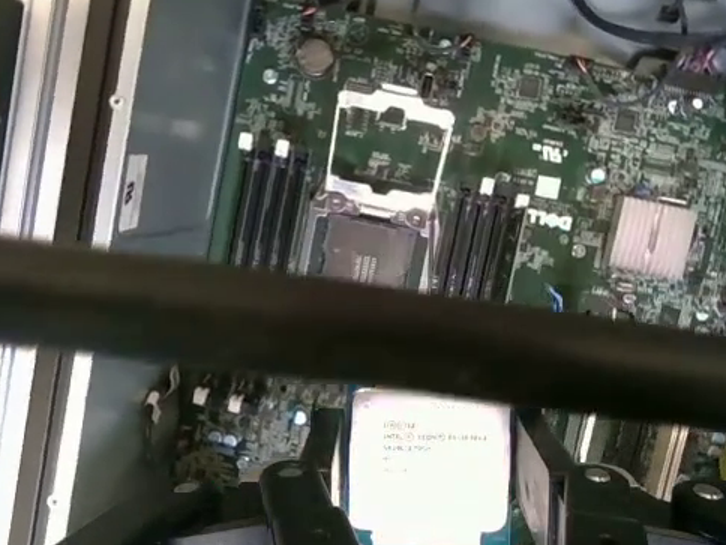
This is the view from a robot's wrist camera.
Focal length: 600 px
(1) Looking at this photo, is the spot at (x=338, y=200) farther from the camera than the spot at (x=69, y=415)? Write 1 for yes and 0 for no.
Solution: 1
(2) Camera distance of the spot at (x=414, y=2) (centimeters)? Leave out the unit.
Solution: 33.9
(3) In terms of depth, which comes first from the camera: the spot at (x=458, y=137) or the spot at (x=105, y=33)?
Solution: spot at (x=105, y=33)
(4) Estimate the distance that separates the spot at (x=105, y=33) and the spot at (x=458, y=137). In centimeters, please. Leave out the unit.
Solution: 20.3
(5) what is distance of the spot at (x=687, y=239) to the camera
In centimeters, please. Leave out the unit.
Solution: 33.0
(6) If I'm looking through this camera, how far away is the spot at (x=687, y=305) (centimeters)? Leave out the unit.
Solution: 34.5
